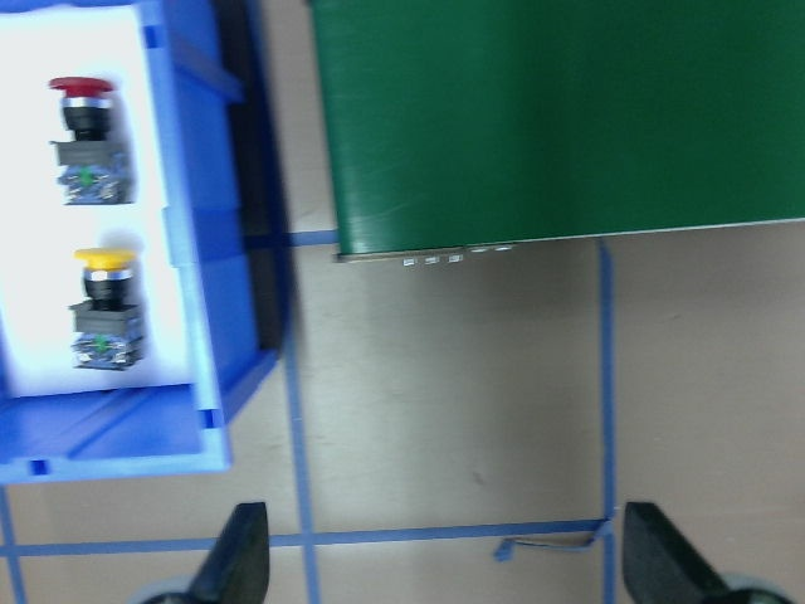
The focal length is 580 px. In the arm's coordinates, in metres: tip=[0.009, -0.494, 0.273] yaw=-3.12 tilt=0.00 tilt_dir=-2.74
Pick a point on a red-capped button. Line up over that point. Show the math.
Red-capped button: at (77, 87)
Spot straight below the gripper: (424, 339)
Offset right in the picture ≈ -0.207 m
Offset up in the picture ≈ 0.172 m
Picture right, in the arm's axes = (cos(yaw), sin(yaw)) = (cos(-3.12), sin(-3.12)) = (-1.000, -0.022)
Picture up, in the arm's axes = (-sin(yaw), cos(yaw)) = (0.022, -1.000)
Move = offset right * picture right + offset up * picture up = -0.207 * (-1.000, -0.022) + 0.172 * (0.022, -1.000) = (0.211, -0.167) m
Goal = tip + move = (0.009, -0.494) + (0.211, -0.167) = (0.220, -0.661) m
Distance to move = sqrt(0.211^2 + (-0.167)^2) = 0.269 m
Lined up already (within 0.02 m)? 0.269 >= 0.02, so no
